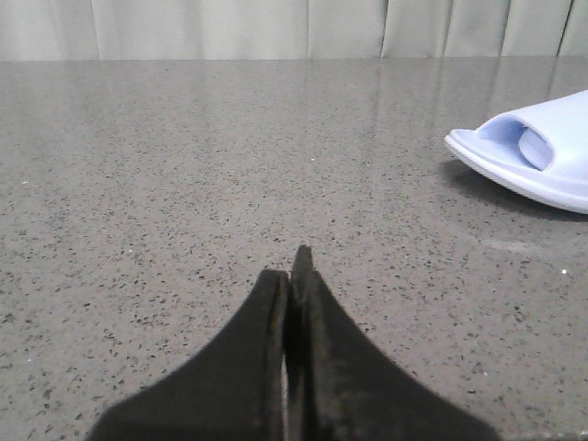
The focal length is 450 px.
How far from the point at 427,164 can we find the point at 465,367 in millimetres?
200

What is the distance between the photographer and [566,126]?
30.0cm

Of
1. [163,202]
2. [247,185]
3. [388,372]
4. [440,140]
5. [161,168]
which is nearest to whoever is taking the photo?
[388,372]

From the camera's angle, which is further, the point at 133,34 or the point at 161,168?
the point at 133,34

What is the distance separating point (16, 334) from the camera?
199 mm

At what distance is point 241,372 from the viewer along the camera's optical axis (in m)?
0.065

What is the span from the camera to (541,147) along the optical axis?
12.06 inches

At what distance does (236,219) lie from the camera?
0.284 m

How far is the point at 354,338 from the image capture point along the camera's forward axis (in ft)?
0.262

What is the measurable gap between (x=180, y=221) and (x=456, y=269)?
0.539 feet

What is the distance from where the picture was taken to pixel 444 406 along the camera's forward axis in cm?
6.0

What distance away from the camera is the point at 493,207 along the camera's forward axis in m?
0.298

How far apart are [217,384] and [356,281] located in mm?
175

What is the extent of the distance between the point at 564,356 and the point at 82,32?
716 millimetres

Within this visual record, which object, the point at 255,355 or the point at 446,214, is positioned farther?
the point at 446,214

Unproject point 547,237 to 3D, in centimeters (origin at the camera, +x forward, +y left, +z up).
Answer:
(26.6, -14.8, -2.2)

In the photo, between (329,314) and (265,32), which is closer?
(329,314)

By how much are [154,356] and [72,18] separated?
0.635 m

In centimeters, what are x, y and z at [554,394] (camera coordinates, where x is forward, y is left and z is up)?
(17.2, -9.8, -7.4)

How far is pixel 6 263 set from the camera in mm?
245

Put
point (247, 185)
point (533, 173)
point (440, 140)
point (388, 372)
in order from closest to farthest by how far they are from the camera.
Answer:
point (388, 372) < point (533, 173) < point (247, 185) < point (440, 140)

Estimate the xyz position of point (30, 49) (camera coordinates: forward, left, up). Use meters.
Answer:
(0.678, 0.394, 0.225)

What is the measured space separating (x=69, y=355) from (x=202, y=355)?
0.147 m
